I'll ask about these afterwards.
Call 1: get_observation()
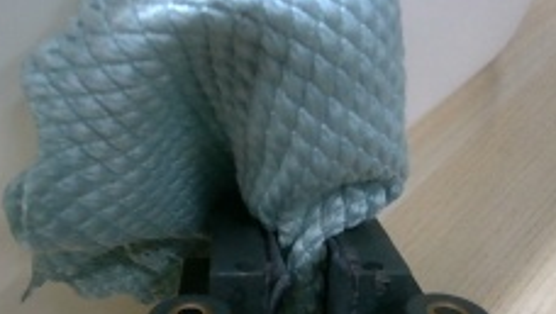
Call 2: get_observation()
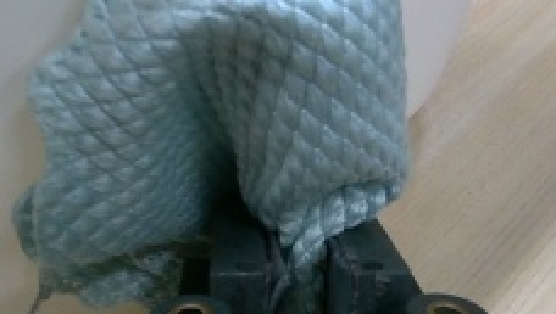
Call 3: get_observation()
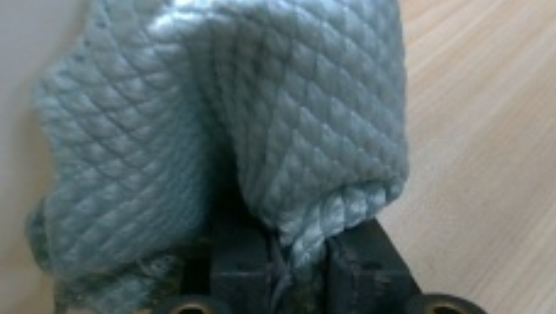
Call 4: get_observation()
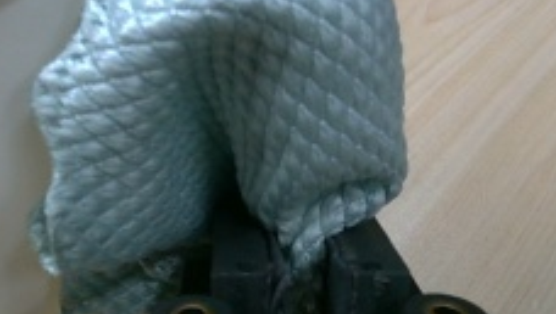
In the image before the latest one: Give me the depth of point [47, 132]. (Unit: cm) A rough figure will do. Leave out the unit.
8

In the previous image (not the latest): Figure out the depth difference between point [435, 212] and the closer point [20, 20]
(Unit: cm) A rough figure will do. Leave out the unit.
11

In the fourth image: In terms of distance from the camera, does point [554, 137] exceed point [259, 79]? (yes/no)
Yes

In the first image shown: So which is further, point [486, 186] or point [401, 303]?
point [486, 186]

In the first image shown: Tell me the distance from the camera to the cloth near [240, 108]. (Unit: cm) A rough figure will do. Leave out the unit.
8

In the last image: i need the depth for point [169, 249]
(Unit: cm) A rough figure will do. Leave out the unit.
10

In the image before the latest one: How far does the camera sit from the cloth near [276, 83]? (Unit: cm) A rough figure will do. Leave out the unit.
8

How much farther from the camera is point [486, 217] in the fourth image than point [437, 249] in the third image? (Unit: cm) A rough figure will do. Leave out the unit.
3

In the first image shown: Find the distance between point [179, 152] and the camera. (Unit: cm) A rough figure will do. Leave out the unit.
9

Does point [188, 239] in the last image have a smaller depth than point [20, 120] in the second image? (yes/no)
No

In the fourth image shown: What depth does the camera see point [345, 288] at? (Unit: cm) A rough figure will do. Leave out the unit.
8

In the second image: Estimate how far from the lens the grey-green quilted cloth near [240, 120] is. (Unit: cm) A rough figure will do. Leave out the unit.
8

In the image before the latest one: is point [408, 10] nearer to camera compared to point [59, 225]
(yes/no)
No

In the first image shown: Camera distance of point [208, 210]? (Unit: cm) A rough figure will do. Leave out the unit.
10

